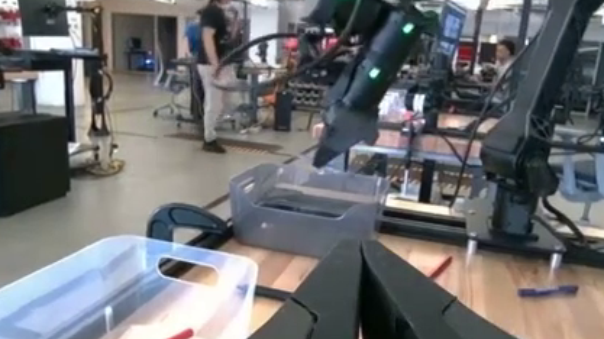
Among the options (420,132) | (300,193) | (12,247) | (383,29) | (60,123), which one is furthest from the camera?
(60,123)

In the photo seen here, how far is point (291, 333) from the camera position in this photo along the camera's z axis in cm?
6.3

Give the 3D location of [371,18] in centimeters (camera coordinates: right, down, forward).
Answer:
(7.8, -16.9, 52.6)

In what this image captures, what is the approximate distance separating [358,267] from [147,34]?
6.02 metres

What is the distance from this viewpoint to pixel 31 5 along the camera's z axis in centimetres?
361.2

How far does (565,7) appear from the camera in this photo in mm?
544

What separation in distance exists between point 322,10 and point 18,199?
3223 millimetres

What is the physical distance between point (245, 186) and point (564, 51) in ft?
1.44

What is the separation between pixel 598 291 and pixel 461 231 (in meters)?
0.19

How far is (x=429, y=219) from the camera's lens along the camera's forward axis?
714 mm

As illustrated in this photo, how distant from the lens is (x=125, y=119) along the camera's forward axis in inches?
229.47

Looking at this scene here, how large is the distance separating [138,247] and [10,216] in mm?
3147

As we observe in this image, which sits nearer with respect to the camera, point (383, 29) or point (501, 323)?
point (501, 323)

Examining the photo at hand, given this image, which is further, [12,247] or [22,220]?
[22,220]

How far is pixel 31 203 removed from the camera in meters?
3.23

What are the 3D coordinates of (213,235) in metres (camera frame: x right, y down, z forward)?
(-0.111, 0.084, 0.598)

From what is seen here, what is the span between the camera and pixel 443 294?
7.7cm

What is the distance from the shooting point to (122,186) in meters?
3.77

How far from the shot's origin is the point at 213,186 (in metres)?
3.92

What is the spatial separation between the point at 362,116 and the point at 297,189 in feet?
0.77

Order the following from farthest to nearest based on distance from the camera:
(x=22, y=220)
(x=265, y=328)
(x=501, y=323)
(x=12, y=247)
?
(x=22, y=220), (x=12, y=247), (x=501, y=323), (x=265, y=328)

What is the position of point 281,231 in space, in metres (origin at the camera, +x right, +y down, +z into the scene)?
(-0.025, 0.077, 0.587)

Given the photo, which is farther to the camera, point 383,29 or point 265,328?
point 383,29
